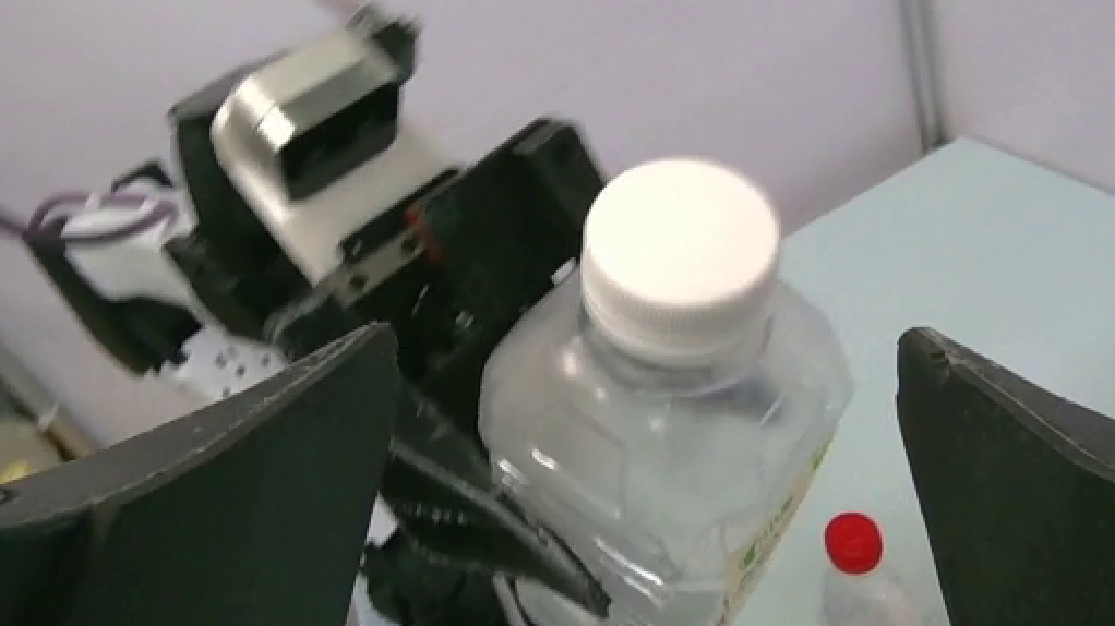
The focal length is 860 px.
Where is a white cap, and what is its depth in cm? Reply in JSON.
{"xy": [681, 234], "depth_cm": 16.6}
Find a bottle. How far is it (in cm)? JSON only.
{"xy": [871, 616], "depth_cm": 48.4}
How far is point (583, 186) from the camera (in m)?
0.293
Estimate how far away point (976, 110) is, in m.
1.056
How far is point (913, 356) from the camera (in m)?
0.140
